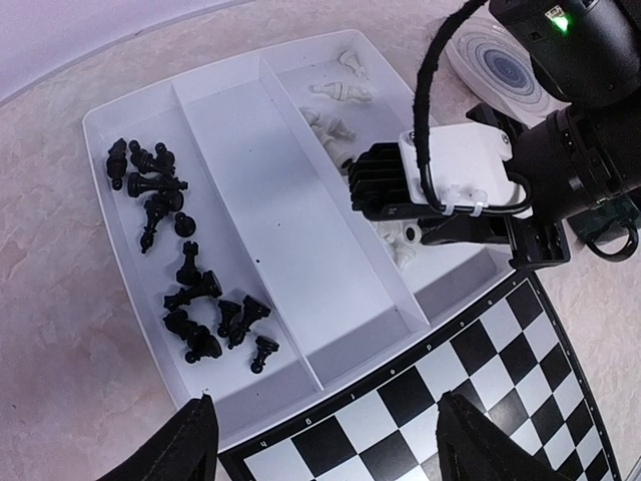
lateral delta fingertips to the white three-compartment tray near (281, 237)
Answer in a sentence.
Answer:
To line the gripper up with the white three-compartment tray near (281, 237), it needs to move 2.9 cm left.
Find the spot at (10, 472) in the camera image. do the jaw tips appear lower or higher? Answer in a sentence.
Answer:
The jaw tips are higher in the camera image.
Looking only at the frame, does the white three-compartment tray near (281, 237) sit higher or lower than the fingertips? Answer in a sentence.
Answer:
The white three-compartment tray near (281, 237) is higher in the frame.
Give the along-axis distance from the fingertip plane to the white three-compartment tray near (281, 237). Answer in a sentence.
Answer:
The remaining forward travel before the fingers are even with the white three-compartment tray near (281, 237) is 16.8 cm.
